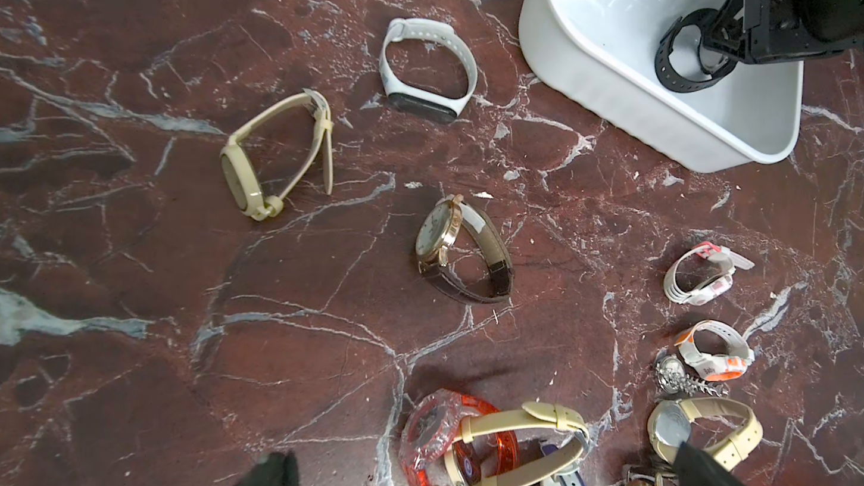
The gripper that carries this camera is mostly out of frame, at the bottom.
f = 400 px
<question>What distance lies between the beige watch at <273, 157> and the tips of the gripper?
Options: 21 cm | 53 cm | 34 cm</question>
<answer>21 cm</answer>
<question>how much left or right till im lined up with the storage box at <588, 83>
Options: 7 cm right | 7 cm left</question>
<answer>7 cm right</answer>
<question>The black watch at <671, 61>: still ahead of the fingertips after they advance 16 cm in the direction they face?
Options: Yes | No</question>
<answer>Yes</answer>
<question>From the wrist cam's point of view, where is the white-banded watch at <427, 71> relative to the gripper's aim, horizontally and vertically?
Options: 4 cm left / 6 cm down | 4 cm left / 6 cm up | 4 cm right / 6 cm down | 4 cm right / 6 cm up</question>
<answer>4 cm left / 6 cm up</answer>
<question>sideways + vertical offset from gripper axis to the black watch at <671, 61>
Options: 17 cm right / 6 cm down | 17 cm right / 6 cm up | 17 cm left / 6 cm down | 17 cm left / 6 cm up</question>
<answer>17 cm right / 6 cm up</answer>
<question>depth from camera for the white-banded watch at <427, 71>
Options: 48 cm | 17 cm | 10 cm | 28 cm</question>
<answer>28 cm</answer>
<question>What's the depth to the storage box at <588, 83>?
Options: 51 cm | 165 cm | 92 cm | 29 cm</question>
<answer>29 cm</answer>
